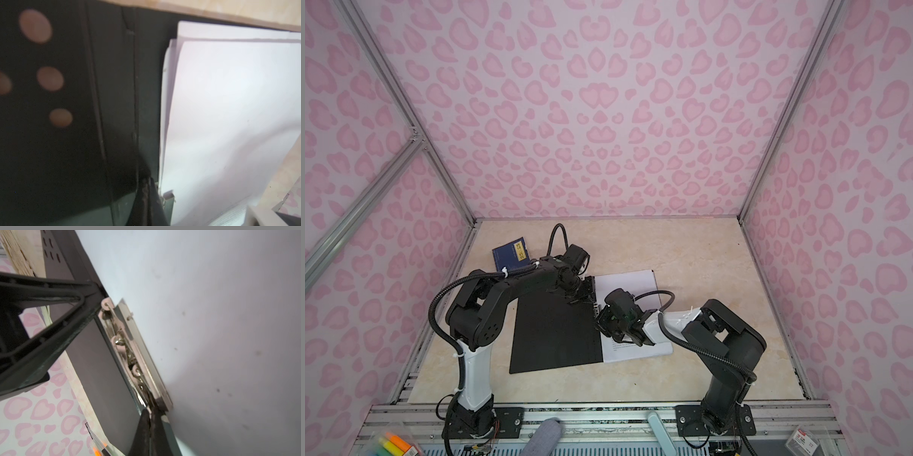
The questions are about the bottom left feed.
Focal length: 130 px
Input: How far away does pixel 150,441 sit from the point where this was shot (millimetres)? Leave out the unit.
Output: 70
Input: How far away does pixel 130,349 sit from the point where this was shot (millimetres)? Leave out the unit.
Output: 94
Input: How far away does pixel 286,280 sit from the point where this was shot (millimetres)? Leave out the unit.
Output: 32
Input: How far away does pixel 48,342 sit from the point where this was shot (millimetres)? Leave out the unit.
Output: 79
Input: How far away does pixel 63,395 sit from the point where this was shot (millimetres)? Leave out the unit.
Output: 547
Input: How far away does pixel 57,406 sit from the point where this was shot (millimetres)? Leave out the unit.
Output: 529
